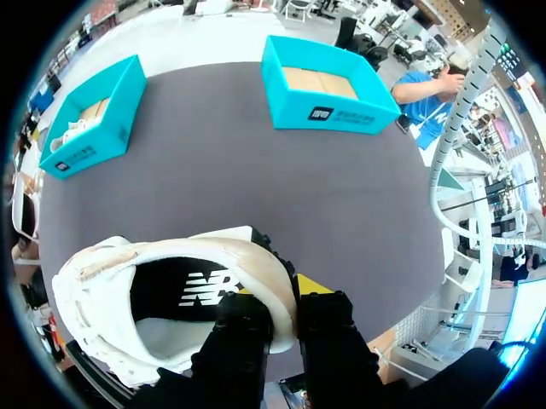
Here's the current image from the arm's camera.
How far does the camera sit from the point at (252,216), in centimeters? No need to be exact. 37
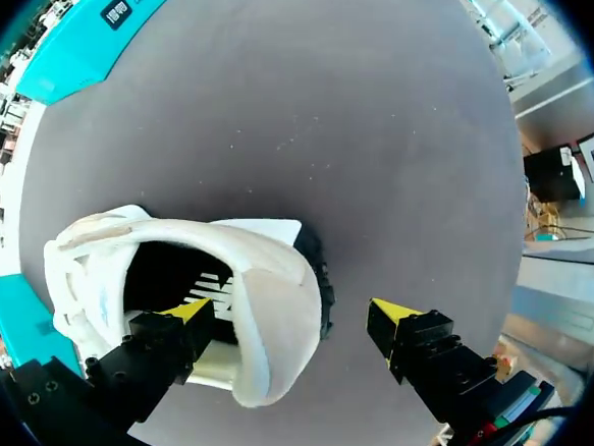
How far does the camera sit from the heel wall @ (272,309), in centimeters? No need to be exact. 6
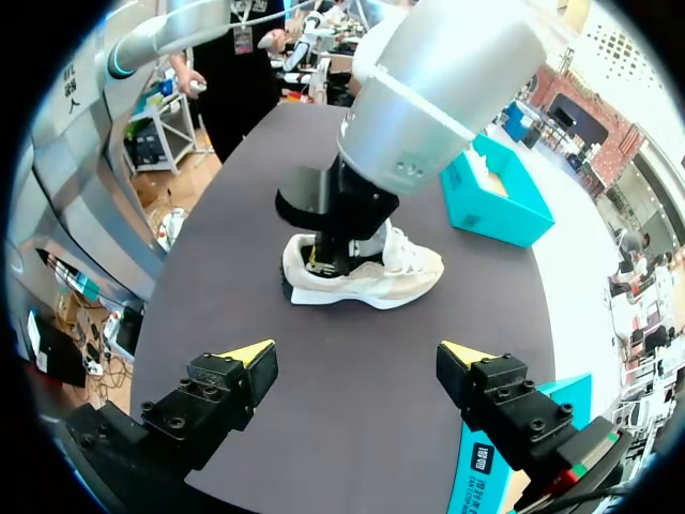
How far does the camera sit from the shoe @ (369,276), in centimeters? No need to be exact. 33
